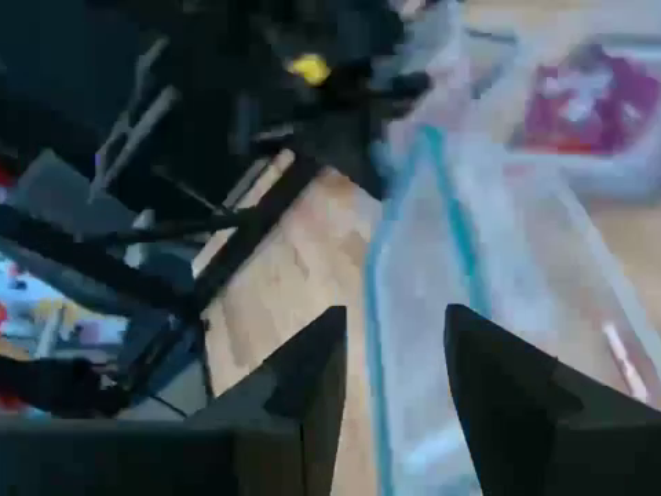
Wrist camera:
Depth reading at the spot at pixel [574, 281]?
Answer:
About 0.351 m.
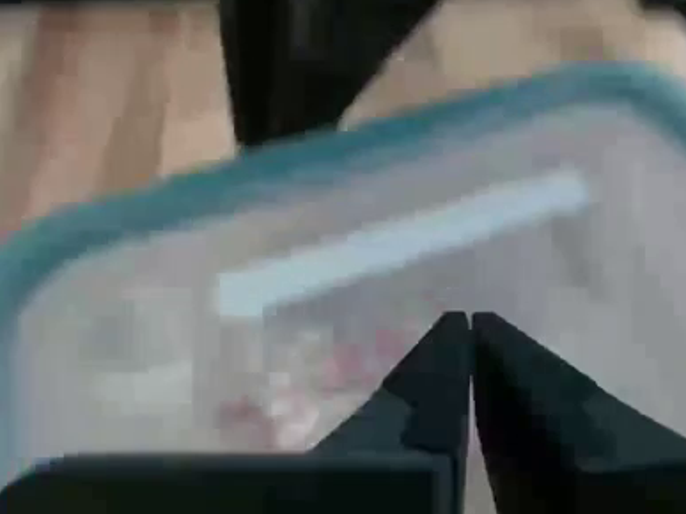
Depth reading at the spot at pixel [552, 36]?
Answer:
About 0.334 m.
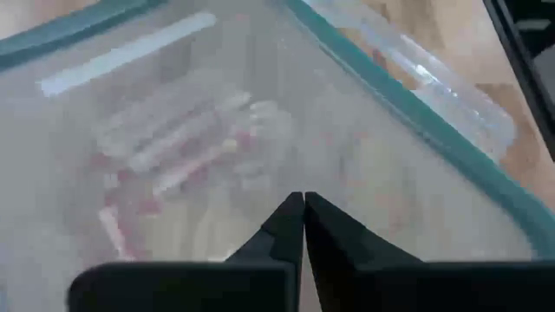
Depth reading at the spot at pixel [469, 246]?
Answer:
About 0.193 m.
